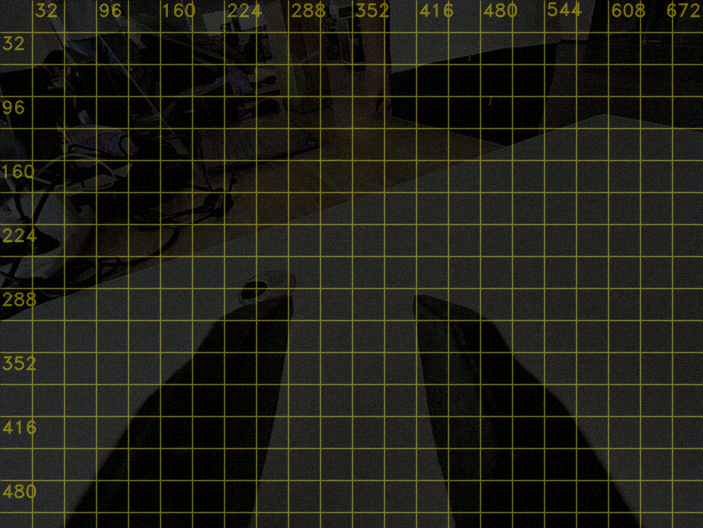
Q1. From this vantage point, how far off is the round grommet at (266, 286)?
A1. around 34.9 centimeters

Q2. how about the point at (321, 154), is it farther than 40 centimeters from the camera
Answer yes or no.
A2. yes

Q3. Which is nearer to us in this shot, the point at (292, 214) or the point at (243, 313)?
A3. the point at (243, 313)

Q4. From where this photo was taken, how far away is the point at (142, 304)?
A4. around 35.2 centimeters

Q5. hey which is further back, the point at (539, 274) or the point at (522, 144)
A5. the point at (522, 144)

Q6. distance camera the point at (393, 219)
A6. around 42.6 centimeters

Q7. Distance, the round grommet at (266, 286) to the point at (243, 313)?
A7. around 27.8 centimeters

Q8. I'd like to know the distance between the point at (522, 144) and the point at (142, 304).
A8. around 61.3 centimeters

